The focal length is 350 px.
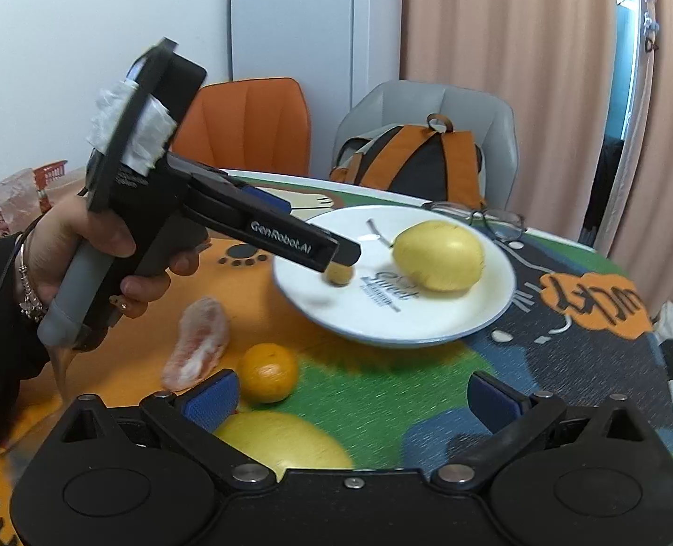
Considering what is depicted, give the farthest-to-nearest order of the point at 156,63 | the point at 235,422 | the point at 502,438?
1. the point at 235,422
2. the point at 156,63
3. the point at 502,438

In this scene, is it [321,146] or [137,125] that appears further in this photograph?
[321,146]

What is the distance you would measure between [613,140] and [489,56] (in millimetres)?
673

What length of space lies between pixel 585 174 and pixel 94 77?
5.757 ft

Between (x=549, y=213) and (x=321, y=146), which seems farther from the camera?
(x=549, y=213)

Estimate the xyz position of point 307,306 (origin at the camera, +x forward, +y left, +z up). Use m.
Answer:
(0.249, 0.021, -0.024)

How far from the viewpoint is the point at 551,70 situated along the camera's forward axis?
3.354 feet

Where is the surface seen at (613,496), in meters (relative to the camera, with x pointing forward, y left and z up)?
(0.034, -0.045, -0.036)

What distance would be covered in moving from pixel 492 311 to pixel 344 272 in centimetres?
12.8

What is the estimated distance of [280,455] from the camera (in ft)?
0.419

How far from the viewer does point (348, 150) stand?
32.48 inches

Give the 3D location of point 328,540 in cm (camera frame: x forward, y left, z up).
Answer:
(3.9, 0.2, -3.8)

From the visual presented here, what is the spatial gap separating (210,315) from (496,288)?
8.99 inches

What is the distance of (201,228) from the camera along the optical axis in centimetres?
19.3

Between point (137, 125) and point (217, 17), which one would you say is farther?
point (217, 17)

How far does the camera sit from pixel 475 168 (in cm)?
66.2

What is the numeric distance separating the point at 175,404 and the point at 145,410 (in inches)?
0.57

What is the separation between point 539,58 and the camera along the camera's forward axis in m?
1.026

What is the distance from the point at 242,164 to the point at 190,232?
102.2 centimetres

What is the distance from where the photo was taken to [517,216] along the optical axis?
0.418 meters

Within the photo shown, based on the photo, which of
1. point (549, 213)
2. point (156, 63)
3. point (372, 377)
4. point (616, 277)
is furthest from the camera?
point (549, 213)

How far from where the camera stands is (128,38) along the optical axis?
713mm

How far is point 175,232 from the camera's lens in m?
0.182
